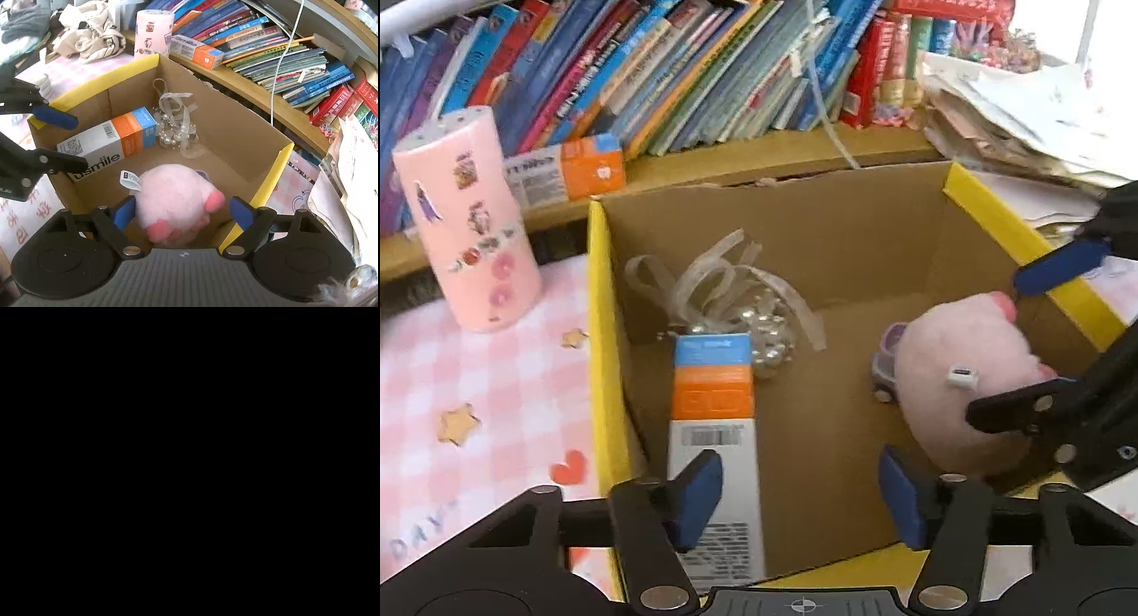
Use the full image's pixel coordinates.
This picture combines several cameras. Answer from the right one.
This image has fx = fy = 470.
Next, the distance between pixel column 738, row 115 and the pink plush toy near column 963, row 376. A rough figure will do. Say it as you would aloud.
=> forty centimetres
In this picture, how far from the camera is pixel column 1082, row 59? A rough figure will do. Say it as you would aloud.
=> forty-seven centimetres
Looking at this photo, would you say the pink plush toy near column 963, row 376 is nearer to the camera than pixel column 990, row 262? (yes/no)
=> yes
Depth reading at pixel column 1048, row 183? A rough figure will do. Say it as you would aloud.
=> forty-one centimetres
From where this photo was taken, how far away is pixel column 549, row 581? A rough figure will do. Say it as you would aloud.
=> six centimetres
